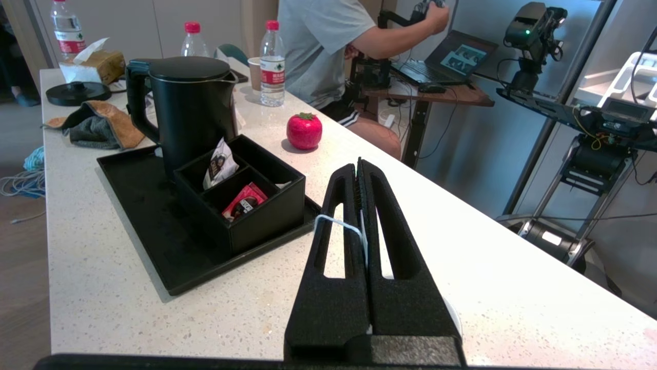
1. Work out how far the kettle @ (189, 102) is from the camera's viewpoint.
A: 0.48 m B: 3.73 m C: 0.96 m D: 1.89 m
A
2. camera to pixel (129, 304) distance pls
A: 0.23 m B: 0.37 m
B
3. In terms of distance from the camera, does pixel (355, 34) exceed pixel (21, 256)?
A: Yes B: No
B
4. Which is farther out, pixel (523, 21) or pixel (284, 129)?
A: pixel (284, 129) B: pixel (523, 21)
B
